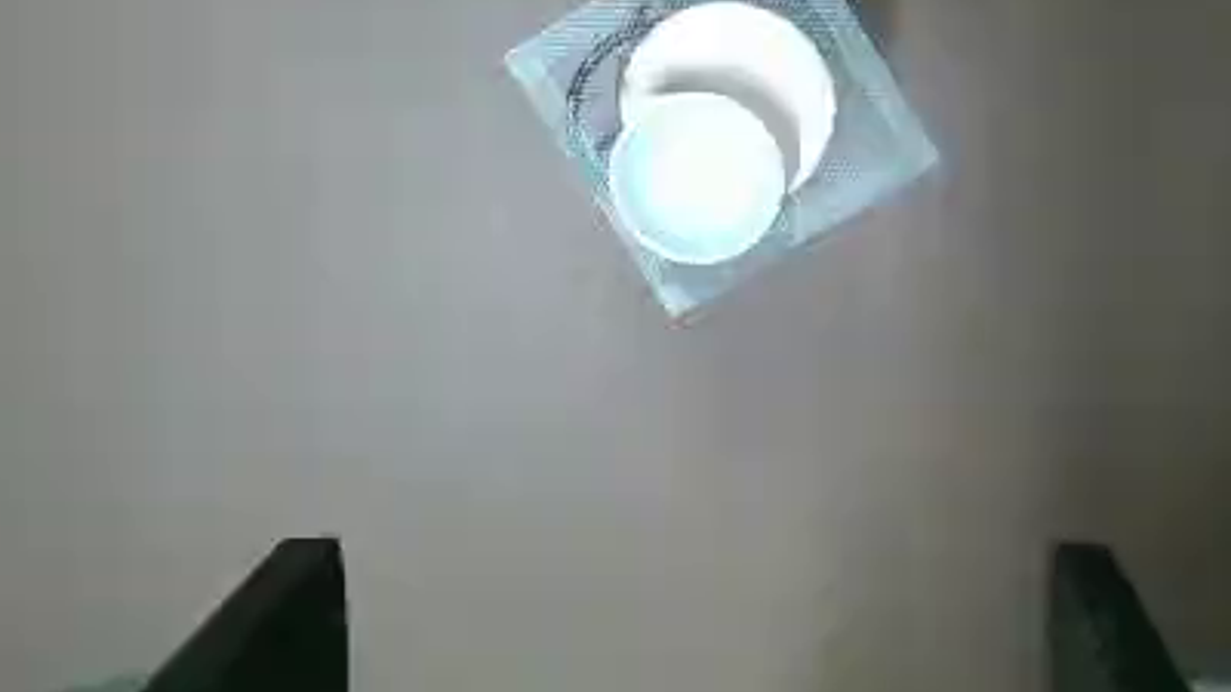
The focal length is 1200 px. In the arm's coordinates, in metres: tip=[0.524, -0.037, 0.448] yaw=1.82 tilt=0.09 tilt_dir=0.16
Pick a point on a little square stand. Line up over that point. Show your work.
Little square stand: pixel (863, 158)
Going straight down, the gripper lands at: (765, 137)
Offset right in the picture ≈ 0.037 m
Offset up in the picture ≈ -0.013 m
Picture right, in the arm's axes = (cos(yaw), sin(yaw)) = (cos(1.82), sin(1.82)) = (-0.247, 0.969)
Picture up, in the arm's axes = (-sin(yaw), cos(yaw)) = (-0.969, -0.247)
Move = offset right × picture right + offset up × picture up = 0.037 × (-0.247, 0.969) + (-0.013) × (-0.969, -0.247) = (0.003, 0.039) m
Goal = tip + move = (0.524, -0.037) + (0.003, 0.039) = (0.527, 0.002) m
Length of the move = √(0.003² + 0.039²) = 0.039 m
Lined up to begin with (within 0.02 m)? 0.039 ≥ 0.02, so no
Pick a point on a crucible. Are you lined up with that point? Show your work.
Crucible: pixel (712, 127)
Going straight down, the gripper lands at: (765, 137)
Offset right in the picture ≈ -0.021 m
Offset up in the picture ≈ 0.003 m
Picture right, in the arm's axes = (cos(yaw), sin(yaw)) = (cos(1.82), sin(1.82)) = (-0.247, 0.969)
Picture up, in the arm's axes = (-sin(yaw), cos(yaw)) = (-0.969, -0.247)
Move = offset right × picture right + offset up × picture up = -0.021 × (-0.247, 0.969) + 0.003 × (-0.969, -0.247) = (0.002, -0.021) m
Goal = tip + move = (0.524, -0.037) + (0.002, -0.021) = (0.526, -0.058) m
Length of the move = √(0.002² + (-0.021)²) = 0.021 m
Lined up (within 0.02 m)? 0.021 ≥ 0.02, so no
